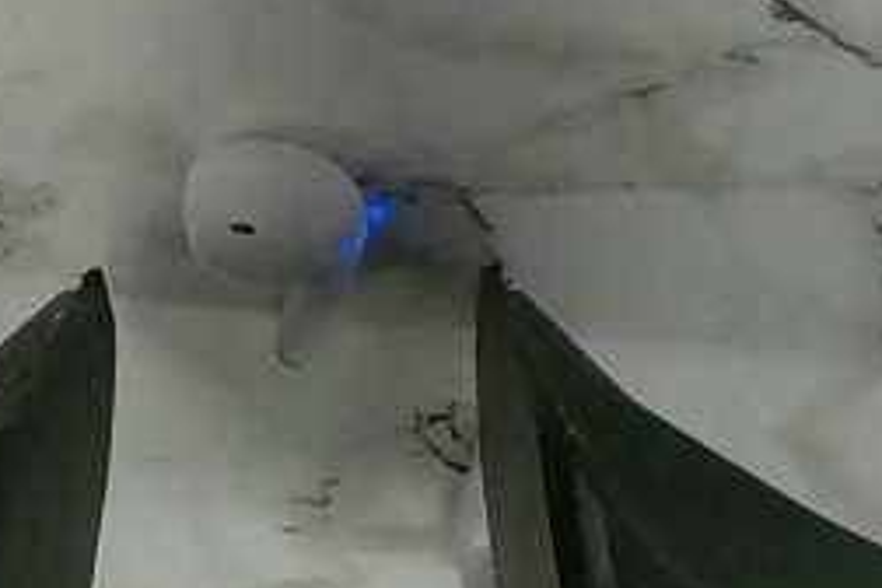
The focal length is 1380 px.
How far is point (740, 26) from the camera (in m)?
0.13
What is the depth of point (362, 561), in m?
0.18
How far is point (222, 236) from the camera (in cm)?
15.2
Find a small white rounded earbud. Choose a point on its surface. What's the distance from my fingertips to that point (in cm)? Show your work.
Where the fingertips would meet: pixel (292, 315), depth ≈ 14.9 cm
Small white rounded earbud: pixel (274, 211), depth ≈ 14.9 cm
Forward = object depth − fingertip depth = 14.9 − 14.9 = 0.0 cm
Right of the fingertips ≈ -0.2 cm
Down from the fingertips ≈ -1.1 cm
Straight-line distance = √(forward² + right² + down²) = √(0.0² + (-0.2)² + (-1.1)²) = 1.1 cm
